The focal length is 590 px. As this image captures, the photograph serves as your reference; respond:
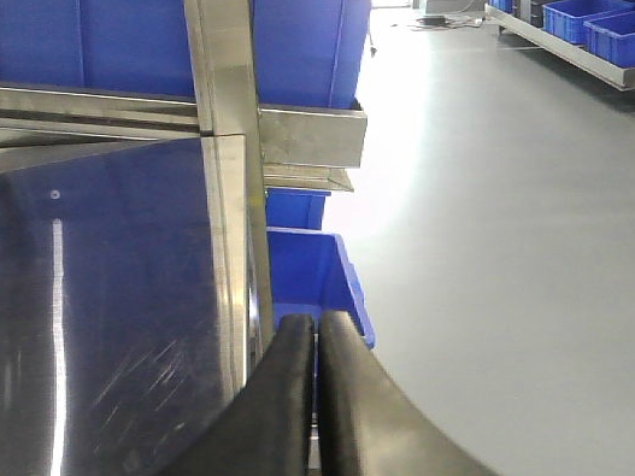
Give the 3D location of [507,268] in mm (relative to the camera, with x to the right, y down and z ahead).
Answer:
(576, 91, 1827)

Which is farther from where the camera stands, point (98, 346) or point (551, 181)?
point (551, 181)

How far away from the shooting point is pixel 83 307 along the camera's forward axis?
0.382m

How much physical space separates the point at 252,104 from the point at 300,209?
0.745 metres

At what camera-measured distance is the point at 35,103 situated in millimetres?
656

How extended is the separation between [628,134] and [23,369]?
2.948m

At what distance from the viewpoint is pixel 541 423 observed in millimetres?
1314

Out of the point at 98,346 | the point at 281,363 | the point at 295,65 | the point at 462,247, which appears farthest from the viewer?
the point at 462,247

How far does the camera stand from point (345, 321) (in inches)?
4.40

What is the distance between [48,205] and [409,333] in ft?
3.951

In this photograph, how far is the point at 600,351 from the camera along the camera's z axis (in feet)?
4.949

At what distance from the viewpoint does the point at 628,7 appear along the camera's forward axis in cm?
324.7

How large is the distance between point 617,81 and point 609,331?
72.85 inches

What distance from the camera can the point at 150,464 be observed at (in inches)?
11.12

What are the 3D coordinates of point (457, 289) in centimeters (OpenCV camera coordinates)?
(40.2, 14.9, 173.4)

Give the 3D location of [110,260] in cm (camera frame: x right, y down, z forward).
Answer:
(-14.9, 1.6, 43.1)

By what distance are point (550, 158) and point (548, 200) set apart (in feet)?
1.321

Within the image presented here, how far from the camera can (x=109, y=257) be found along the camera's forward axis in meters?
0.434

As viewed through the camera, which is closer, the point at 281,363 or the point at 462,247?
the point at 281,363

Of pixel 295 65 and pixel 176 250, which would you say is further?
pixel 295 65

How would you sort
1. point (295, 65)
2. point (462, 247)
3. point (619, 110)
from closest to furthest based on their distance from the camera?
point (295, 65) < point (462, 247) < point (619, 110)

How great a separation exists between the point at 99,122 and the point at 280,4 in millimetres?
247

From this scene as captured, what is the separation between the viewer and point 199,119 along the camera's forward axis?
645 millimetres
